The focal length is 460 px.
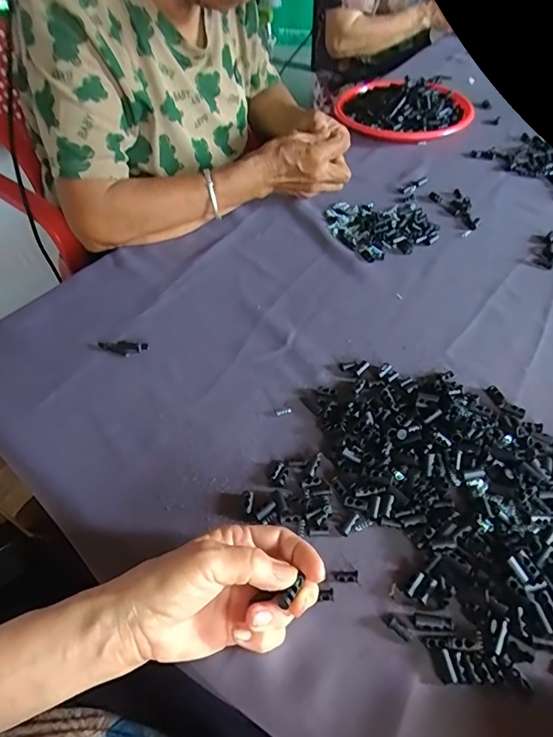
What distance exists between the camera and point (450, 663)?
0.288 metres

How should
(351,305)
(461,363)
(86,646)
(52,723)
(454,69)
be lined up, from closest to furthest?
(86,646) < (52,723) < (461,363) < (351,305) < (454,69)

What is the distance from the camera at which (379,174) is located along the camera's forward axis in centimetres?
70.9

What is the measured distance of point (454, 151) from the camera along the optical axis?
2.460 ft

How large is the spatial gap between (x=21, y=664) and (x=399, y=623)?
22.8 cm

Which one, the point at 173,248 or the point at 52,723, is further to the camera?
the point at 173,248

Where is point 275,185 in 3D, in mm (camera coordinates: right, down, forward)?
(-1, -242, 610)

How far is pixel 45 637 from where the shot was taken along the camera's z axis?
267 millimetres

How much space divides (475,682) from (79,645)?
9.34 inches

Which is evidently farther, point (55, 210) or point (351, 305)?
point (55, 210)

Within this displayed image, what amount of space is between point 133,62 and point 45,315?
13.04 inches

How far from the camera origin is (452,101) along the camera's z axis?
0.815 meters

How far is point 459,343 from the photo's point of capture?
47.0cm

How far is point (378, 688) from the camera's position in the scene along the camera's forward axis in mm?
283

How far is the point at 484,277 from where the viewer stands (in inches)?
21.14

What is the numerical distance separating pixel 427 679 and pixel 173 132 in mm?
668

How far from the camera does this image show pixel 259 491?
36.5 centimetres

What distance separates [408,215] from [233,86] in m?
0.346

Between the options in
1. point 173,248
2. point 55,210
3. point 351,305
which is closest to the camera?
point 351,305

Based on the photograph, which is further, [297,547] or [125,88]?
[125,88]

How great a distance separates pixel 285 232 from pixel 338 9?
81.7 cm

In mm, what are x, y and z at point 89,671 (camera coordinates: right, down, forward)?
(-107, 174, 265)

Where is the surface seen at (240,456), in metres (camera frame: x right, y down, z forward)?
(-0.030, 0.074, 0.389)
